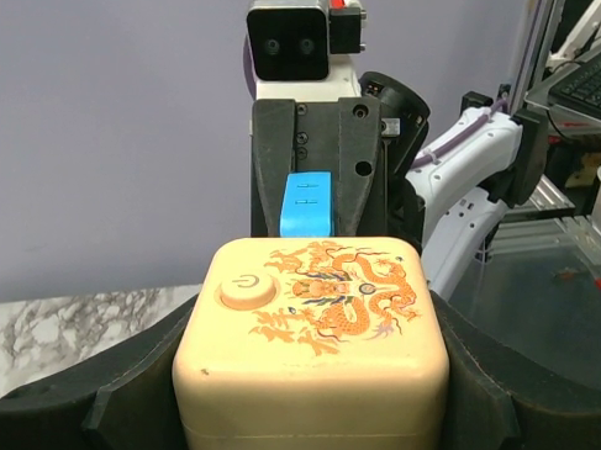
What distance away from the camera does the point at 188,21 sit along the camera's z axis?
24.71 inches

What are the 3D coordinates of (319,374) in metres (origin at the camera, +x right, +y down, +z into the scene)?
(0.003, 0.028, 0.089)

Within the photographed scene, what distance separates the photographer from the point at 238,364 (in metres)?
0.091

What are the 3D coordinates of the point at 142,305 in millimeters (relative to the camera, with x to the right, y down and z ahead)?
(-262, 134, 824)

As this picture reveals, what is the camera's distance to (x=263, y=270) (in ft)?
0.383

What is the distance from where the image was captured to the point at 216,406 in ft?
0.299

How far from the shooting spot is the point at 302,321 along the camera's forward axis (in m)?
0.100

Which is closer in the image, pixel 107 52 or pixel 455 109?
pixel 107 52

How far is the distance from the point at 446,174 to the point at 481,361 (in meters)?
0.368

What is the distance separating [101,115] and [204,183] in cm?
17.3

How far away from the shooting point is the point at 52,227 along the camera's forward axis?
0.797 m

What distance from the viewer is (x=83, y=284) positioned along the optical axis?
874 mm

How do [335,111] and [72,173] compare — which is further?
[72,173]

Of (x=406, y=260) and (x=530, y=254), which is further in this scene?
(x=530, y=254)

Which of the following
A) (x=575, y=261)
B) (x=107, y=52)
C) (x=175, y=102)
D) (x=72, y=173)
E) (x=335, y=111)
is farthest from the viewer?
(x=575, y=261)

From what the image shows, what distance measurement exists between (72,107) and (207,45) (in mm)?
206

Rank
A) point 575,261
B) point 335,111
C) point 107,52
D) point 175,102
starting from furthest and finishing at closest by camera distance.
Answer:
point 575,261 → point 175,102 → point 107,52 → point 335,111

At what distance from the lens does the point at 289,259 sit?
0.120 meters

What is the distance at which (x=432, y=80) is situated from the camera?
0.713 meters

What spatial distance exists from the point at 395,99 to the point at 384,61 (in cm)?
40.3

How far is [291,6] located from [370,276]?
0.581 feet

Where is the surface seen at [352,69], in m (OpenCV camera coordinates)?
(0.030, -0.088, 0.275)

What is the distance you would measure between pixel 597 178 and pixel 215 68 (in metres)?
0.945
